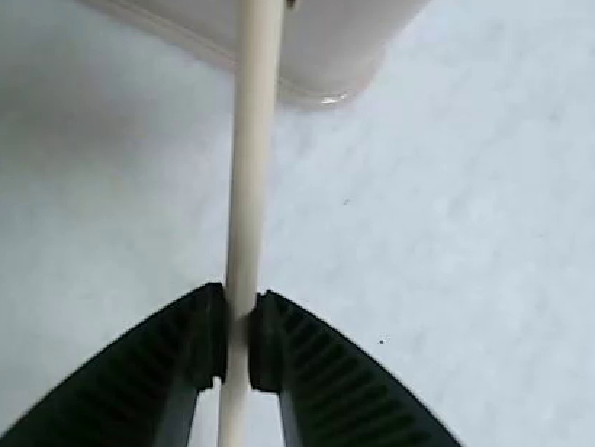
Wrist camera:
Is it the surface at (x=147, y=109) or the surface at (x=186, y=333) that's farther from the camera?
(A) the surface at (x=147, y=109)
(B) the surface at (x=186, y=333)
-> (A) the surface at (x=147, y=109)
Need depth of the surface at (x=359, y=215) from the camera.
(A) 0.7 inches
(B) 7.9 inches
(C) 1.6 inches
(D) 3.6 inches
-> (B) 7.9 inches
Determine whether the surface at (x=549, y=7) is located at a distance greater than 20 inches from the camera.
(A) Yes
(B) No
-> (B) No
